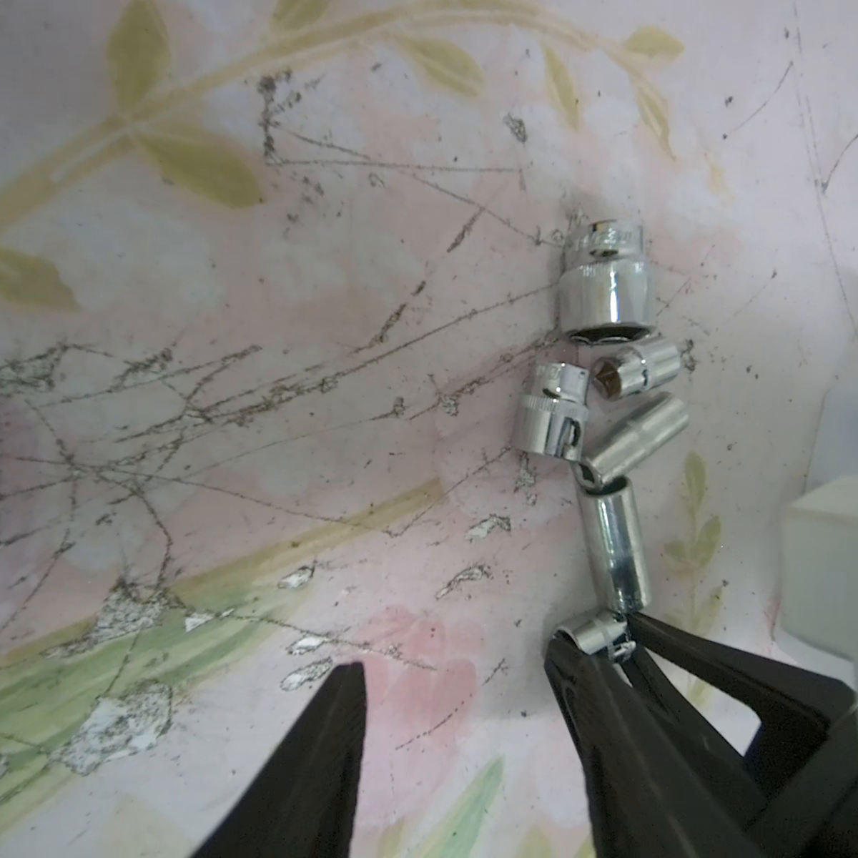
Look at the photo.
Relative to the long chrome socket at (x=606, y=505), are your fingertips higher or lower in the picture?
In the picture, the fingertips appear lower than the long chrome socket at (x=606, y=505).

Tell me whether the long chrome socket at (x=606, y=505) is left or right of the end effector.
My answer: right.

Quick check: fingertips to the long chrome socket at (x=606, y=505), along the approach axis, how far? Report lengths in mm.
80 mm ahead.

